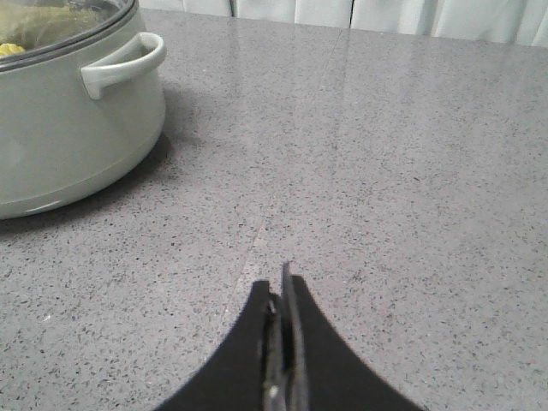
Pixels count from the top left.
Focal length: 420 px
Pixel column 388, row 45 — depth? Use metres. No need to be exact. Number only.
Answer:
0.63
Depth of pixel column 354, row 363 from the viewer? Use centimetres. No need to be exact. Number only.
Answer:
7
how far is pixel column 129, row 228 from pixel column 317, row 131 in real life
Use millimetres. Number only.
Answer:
220
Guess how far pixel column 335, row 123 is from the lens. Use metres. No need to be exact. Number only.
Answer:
0.47
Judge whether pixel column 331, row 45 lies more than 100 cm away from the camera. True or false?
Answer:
false
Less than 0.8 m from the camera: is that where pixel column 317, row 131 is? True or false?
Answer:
true
